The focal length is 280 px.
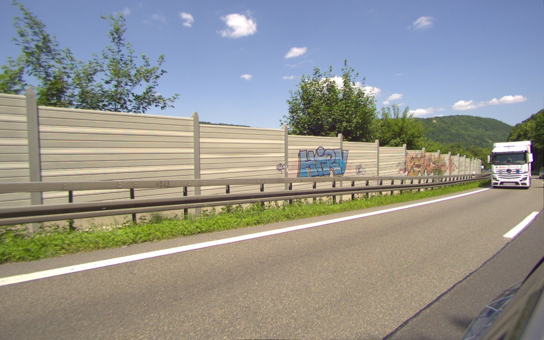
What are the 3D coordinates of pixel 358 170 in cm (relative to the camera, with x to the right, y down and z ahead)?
(491, 20, 1538)

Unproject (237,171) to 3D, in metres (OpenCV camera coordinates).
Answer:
(-1.12, 0.18, 10.06)

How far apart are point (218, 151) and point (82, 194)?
4049mm

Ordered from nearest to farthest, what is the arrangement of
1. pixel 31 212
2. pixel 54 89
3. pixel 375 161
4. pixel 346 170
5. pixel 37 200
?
pixel 31 212 → pixel 37 200 → pixel 54 89 → pixel 346 170 → pixel 375 161

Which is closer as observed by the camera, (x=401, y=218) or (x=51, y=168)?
(x=51, y=168)

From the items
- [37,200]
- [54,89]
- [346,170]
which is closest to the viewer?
[37,200]

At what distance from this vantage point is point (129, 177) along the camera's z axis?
25.5 ft

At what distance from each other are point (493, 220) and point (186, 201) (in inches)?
350

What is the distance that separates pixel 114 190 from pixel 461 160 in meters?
34.5

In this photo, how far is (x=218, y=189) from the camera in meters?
9.61

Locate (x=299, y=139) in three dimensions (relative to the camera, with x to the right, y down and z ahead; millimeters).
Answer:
(1358, -1113, 12138)

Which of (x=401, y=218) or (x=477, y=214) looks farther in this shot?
(x=477, y=214)

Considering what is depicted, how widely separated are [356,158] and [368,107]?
351 centimetres

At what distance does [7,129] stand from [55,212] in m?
2.35

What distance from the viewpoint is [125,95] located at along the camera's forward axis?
993 centimetres

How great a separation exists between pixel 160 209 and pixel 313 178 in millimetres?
5857

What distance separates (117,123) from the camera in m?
7.53

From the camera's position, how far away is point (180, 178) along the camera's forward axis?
871 cm

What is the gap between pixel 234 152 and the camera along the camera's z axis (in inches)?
391

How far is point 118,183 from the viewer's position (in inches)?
250

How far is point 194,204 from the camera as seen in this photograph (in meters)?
7.27

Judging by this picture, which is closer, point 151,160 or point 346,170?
point 151,160

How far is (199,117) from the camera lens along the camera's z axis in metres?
9.03
